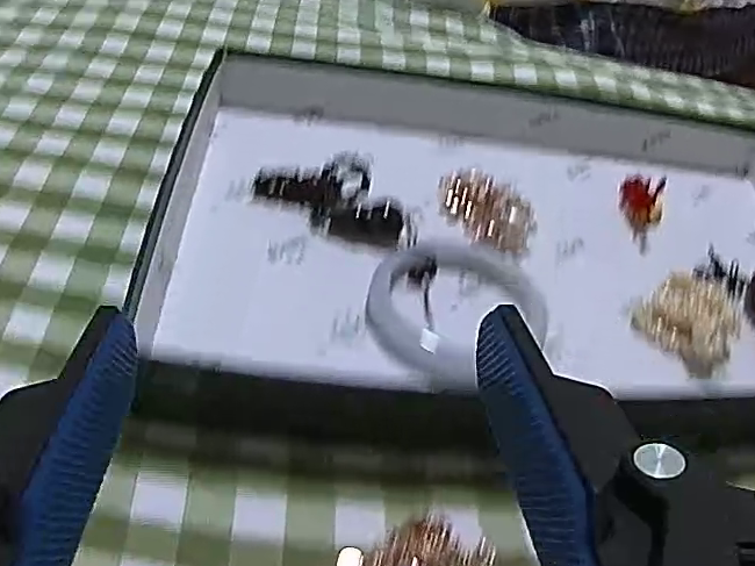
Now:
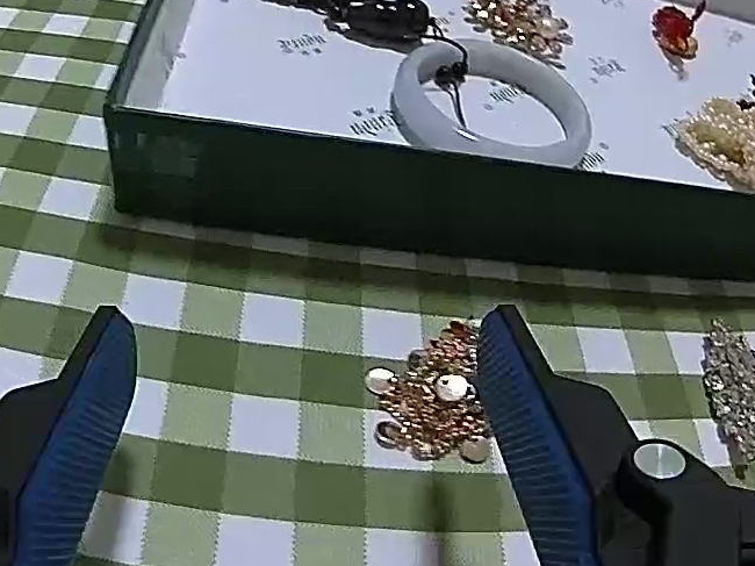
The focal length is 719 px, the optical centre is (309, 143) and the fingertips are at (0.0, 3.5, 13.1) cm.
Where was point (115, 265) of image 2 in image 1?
[127, 463]
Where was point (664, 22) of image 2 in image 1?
[629, 194]
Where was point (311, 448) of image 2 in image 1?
out of view
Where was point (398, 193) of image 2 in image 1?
[371, 406]
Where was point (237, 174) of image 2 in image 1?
[232, 391]
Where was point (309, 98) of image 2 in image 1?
[292, 312]
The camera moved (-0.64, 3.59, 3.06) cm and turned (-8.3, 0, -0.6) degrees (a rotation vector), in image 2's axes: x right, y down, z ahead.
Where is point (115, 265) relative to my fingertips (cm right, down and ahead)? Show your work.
Match in image 1: (127, 463)
Lens distortion: too large to triangulate
Depth by eye ≈ 17.1 cm
Right of the camera ≈ -4.8 cm
Down from the camera ≈ 3.0 cm
Offset = (right, down, depth) - fingertips = (-4.8, 3.0, 17.1) - (0.0, 3.5, 13.1) = (-4.8, -0.5, 4.0) cm
Between the fingers? no
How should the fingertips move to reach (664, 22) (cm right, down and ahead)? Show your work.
Match in image 1: (629, 194)
Lens distortion: too large to triangulate
Depth by eye ≈ 30.2 cm
Right of the camera ≈ 16.5 cm
Down from the camera ≈ -5.6 cm
Offset = (right, down, depth) - fingertips = (16.5, -5.6, 30.2) - (0.0, 3.5, 13.1) = (16.5, -9.1, 17.1) cm
Between the fingers? no
